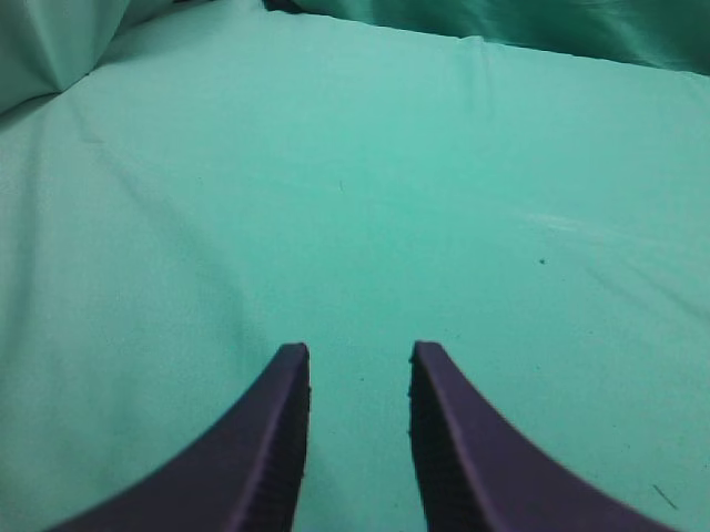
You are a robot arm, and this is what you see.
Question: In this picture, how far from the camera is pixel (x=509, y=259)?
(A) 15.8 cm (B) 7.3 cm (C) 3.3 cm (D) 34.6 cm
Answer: (D) 34.6 cm

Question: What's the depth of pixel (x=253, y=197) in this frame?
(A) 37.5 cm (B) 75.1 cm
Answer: (A) 37.5 cm

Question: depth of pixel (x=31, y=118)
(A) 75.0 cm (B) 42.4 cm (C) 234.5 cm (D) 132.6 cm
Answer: (B) 42.4 cm

